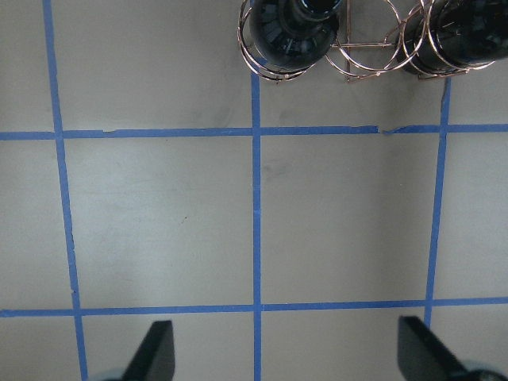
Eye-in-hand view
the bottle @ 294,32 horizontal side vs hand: Right.
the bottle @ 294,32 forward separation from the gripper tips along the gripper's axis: 11.9 cm.
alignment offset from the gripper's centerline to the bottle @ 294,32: Right 1.5 cm and up 16.2 cm.
